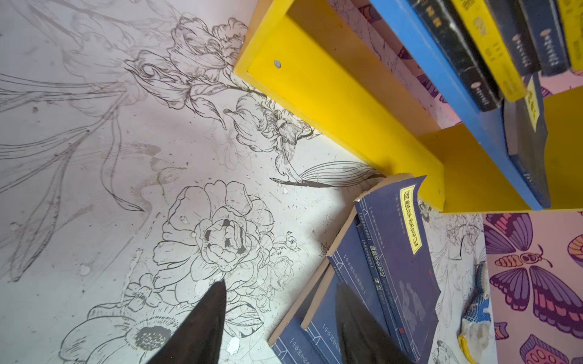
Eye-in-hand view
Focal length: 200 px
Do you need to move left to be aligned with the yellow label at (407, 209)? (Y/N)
N
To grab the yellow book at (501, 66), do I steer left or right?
right
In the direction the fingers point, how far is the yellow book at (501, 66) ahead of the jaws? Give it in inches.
4.9 in
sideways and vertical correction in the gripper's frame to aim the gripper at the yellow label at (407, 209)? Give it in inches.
7.4 in right, 3.3 in down
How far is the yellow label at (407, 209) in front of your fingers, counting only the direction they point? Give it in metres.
0.182 m
